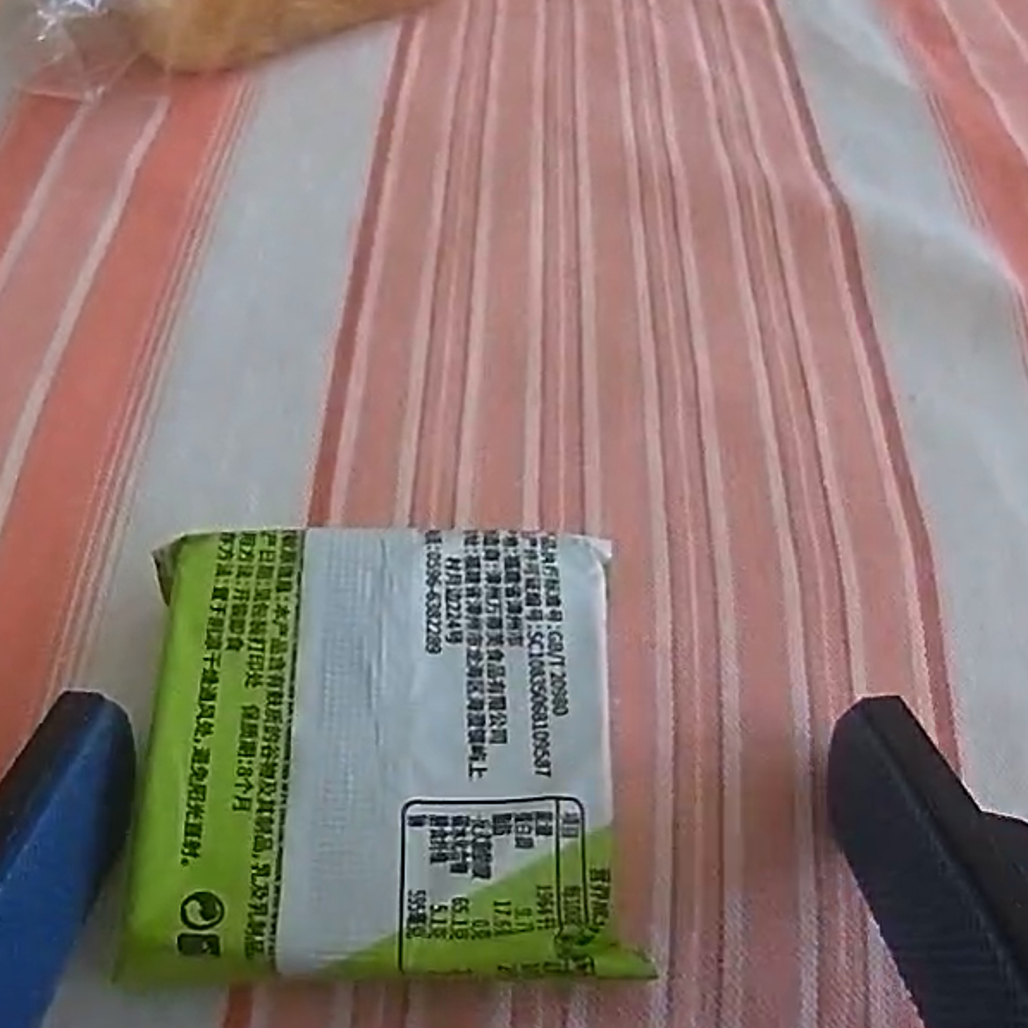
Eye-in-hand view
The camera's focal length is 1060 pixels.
**Edge to edge, how wide is the long yellow-green rice cracker packet in inches?**
2.0

**Let me know the depth of the long yellow-green rice cracker packet. Report lengths in inches.**
4.3

